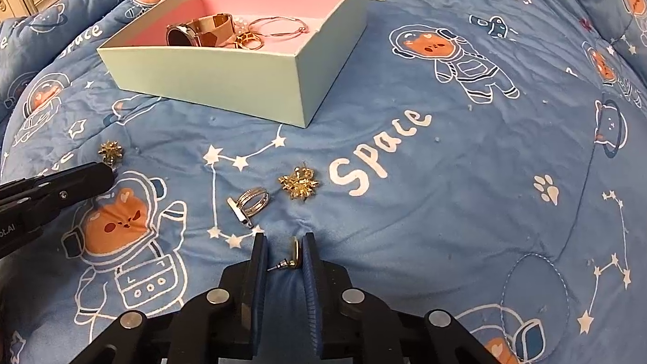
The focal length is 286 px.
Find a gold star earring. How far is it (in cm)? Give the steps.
Position in the image: (299, 184)
Opposite edges: (286, 192), (315, 175)
Size in pixels = √((315 − 286)² + (192 − 175)²) = 34 px
Actual size ≈ 1.6 cm
Depth = focal length × actual size / size in pixels = 286 × 1.6 / 34 = 13.5 cm
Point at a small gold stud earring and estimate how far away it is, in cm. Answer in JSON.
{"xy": [290, 257], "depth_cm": 11.9}
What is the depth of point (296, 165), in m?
0.15
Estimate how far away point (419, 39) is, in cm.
21.1
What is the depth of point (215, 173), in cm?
15.3
